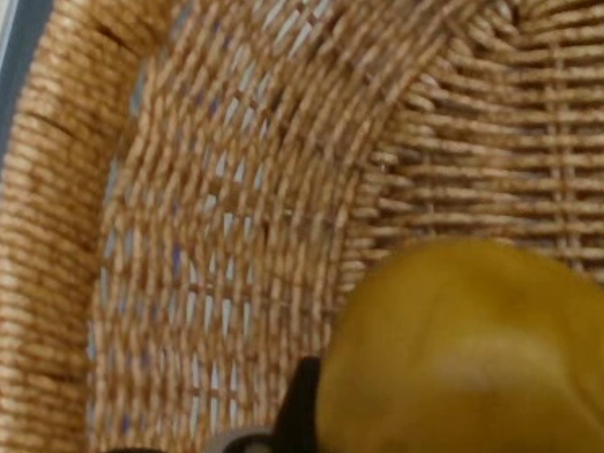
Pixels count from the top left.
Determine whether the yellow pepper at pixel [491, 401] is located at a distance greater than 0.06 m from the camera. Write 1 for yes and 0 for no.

1

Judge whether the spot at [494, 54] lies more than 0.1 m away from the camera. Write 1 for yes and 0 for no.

1

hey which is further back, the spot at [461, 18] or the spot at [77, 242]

the spot at [461, 18]

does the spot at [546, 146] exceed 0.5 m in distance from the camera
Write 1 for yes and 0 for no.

0

